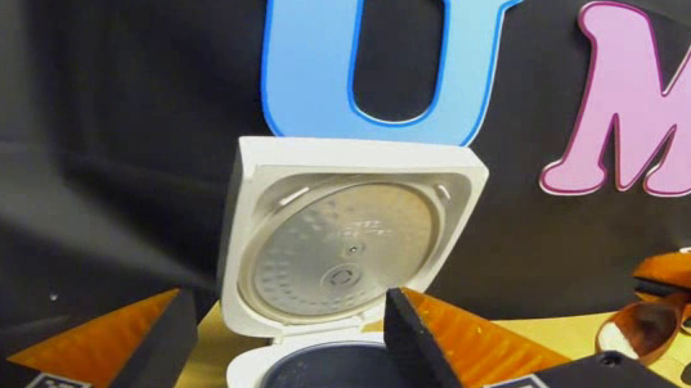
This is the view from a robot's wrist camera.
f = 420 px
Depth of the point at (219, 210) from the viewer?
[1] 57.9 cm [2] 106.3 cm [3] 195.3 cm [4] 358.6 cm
1
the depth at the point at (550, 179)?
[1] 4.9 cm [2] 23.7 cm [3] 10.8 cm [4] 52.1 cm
4
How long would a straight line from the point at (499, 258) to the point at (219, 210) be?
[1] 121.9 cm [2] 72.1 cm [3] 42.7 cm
3
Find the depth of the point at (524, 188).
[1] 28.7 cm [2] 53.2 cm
2
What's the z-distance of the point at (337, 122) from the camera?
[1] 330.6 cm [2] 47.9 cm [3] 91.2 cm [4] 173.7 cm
2
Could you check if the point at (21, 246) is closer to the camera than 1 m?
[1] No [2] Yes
2
